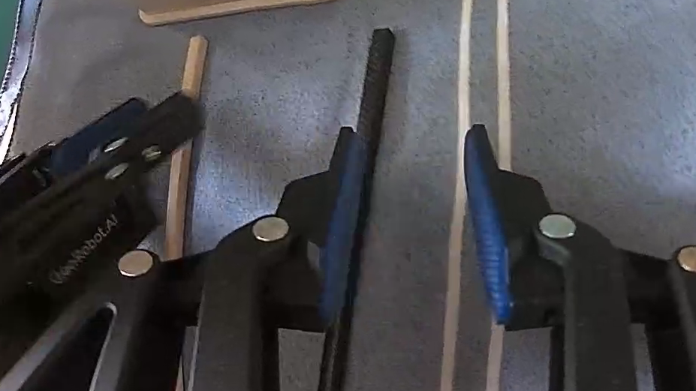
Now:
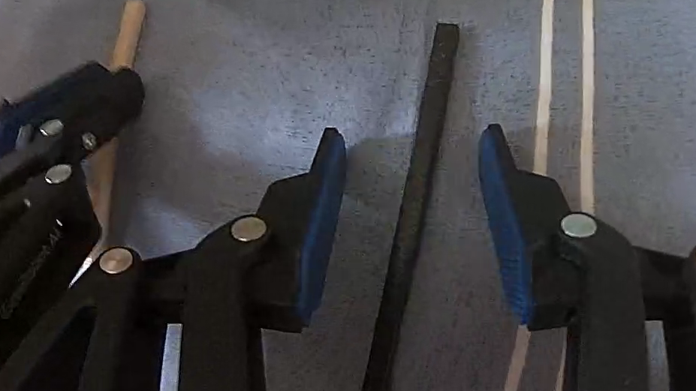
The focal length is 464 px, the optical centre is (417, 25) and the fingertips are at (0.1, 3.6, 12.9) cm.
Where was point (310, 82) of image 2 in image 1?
[282, 93]
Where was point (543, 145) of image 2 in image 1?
[465, 117]
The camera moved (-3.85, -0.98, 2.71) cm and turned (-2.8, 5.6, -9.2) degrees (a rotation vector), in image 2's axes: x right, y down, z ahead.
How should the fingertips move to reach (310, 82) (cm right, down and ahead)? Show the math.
Same point in image 1: (282, 93)
Lens distortion: small
Without the rotation = (282, 93) rotated by (2.8, -5.6, 9.2) degrees = (224, 45)
Disparity in x = 224 - 310 = -86 px
Pixels from centre = 224 - 417 = -193 px
Depth = (focal length * move right - pixels from centre * move ahead) / disparity = (464 * (-3.85) - (-193) * 2.71) / (-86) = (-1786.4 - (-523.03)) / (-86) = -1263.37 / (-86) = 14.7 cm
Right of the camera = (x - centre x) * depth / focal length = (310 - 417) * 14.7 / 464 = -3.4 cm
Down from the camera = (y - centre y) * depth / focal length = (82 - 25) * 14.7 / 464 = 1.8 cm
From the fingertips = (right, down, depth) - fingertips = (-3.4, 1.8, 14.7) - (0.1, 3.6, 12.9) = (-3.5, -1.8, 1.8) cm
Between the fingers? no
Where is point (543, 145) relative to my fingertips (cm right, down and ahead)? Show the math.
Same point in image 1: (465, 117)
Lens distortion: small
Without the rotation = (465, 117) rotated by (2.8, -5.6, 9.2) degrees = (406, 96)
Disparity in x = 406 - 543 = -137 px
Pixels from centre = 406 - 417 = -11 px
Depth = (focal length * move right - pixels from centre * move ahead) / disparity = (464 * (-3.85) - (-11) * 2.71) / (-137) = (-1786.4 - (-29.81)) / (-137) = -1756.59 / (-137) = 12.8 cm
Right of the camera: about 3.7 cm
Down from the camera: about 3.5 cm
From the fingertips = (right, down, depth) - fingertips = (3.7, 3.5, 12.8) - (0.1, 3.6, 12.9) = (3.6, -0.1, -0.1) cm
Between the fingers? maybe
